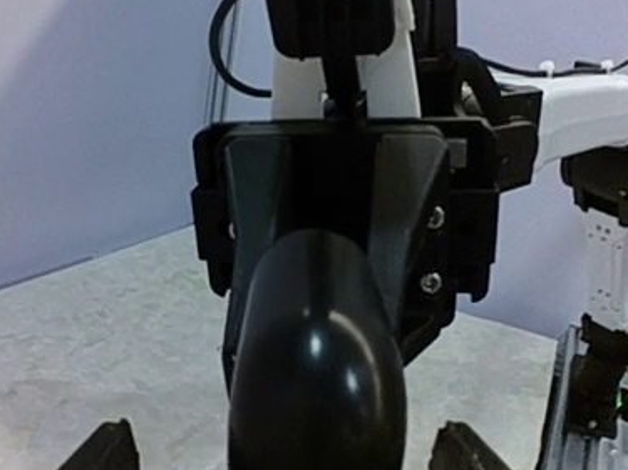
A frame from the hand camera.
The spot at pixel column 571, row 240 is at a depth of 85.9 cm.
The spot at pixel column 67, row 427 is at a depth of 50.5 cm.
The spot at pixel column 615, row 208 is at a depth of 47.9 cm.
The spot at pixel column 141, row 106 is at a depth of 91.1 cm.
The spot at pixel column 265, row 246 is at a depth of 13.8 cm.
